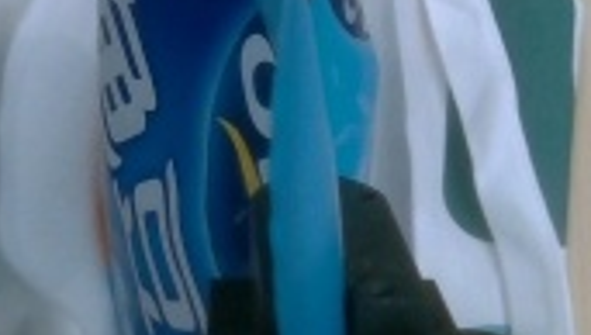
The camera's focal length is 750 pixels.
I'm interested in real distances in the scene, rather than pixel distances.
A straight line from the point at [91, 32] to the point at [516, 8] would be 15.7 centimeters long.
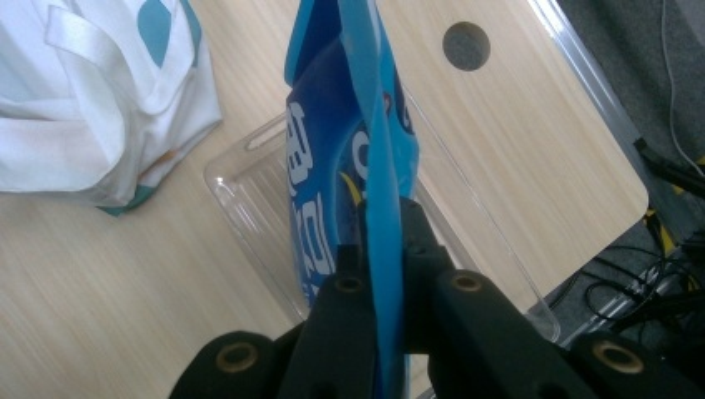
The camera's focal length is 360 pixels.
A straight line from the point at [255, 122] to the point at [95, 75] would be 12.2 centimeters long.
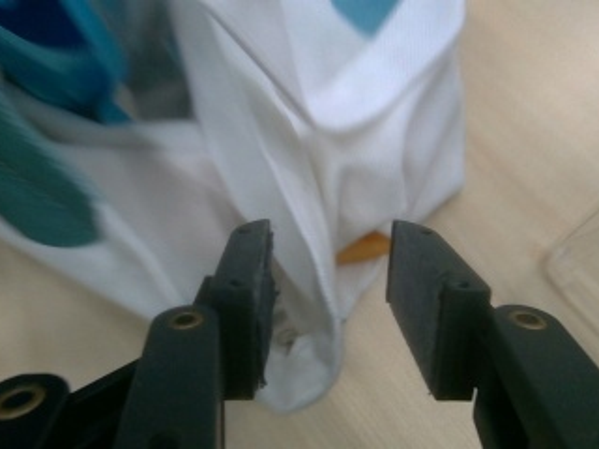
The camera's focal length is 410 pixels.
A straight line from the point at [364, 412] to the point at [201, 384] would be 11.2 centimeters long.
